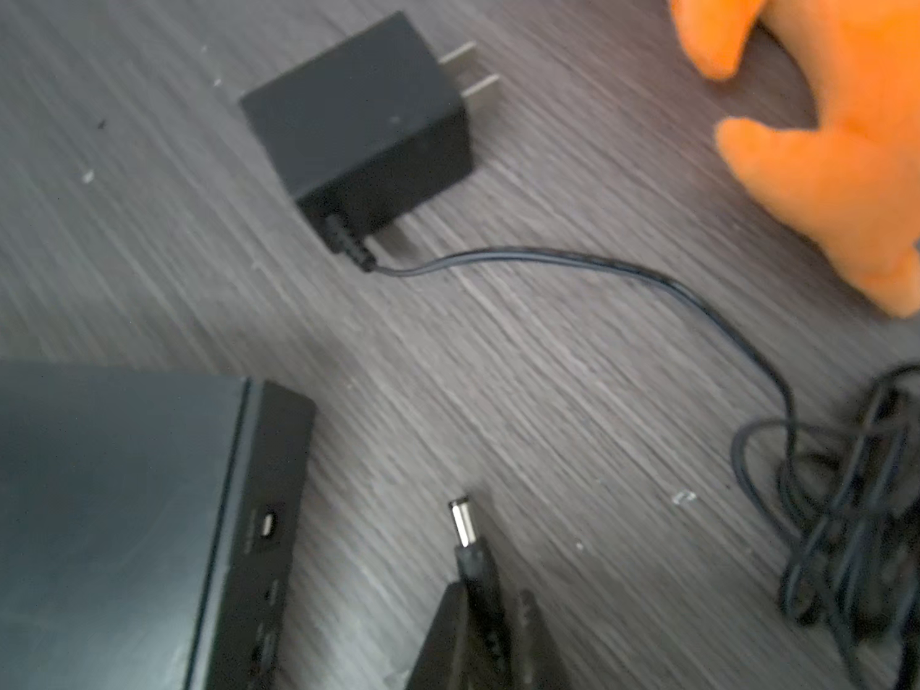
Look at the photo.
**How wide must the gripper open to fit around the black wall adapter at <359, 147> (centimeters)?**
4.8cm

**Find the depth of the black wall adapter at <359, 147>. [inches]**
4.0in

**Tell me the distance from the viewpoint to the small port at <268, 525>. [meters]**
0.093m

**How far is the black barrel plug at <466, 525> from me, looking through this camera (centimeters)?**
9.8cm

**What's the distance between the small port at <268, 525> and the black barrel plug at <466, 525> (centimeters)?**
4.4cm

